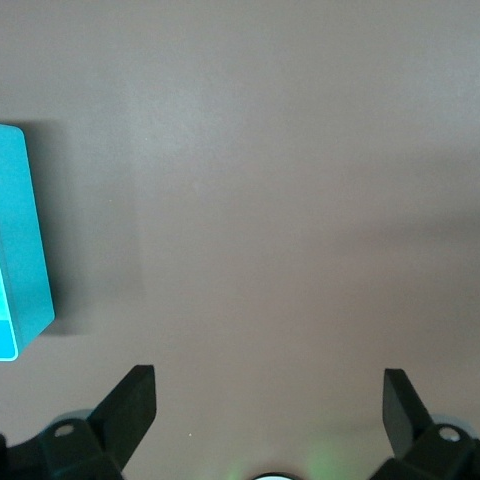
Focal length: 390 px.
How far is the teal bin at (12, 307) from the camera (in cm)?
53.5
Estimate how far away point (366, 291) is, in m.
0.599
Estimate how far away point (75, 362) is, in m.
0.642
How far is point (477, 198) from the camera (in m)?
0.558
